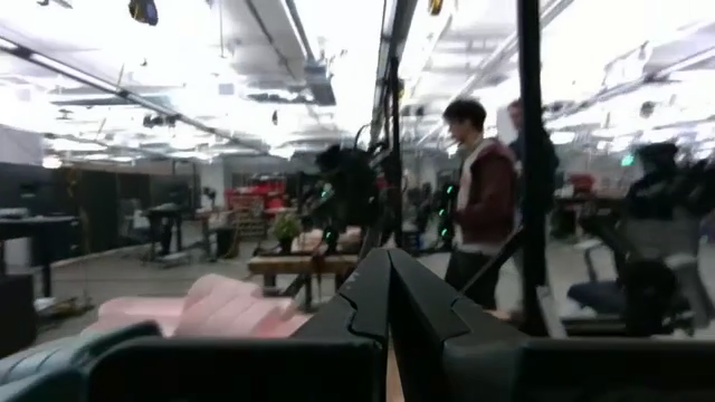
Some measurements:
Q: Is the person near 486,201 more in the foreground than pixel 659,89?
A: Yes
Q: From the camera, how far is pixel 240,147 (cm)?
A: 563 centimeters
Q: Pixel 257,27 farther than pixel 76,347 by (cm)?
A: 372 centimeters
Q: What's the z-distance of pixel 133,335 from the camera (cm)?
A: 28 centimeters
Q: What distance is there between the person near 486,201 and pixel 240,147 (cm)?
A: 461 centimeters
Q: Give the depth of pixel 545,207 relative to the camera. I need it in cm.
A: 73 centimeters
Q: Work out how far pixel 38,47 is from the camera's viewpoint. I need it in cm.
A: 416 centimeters
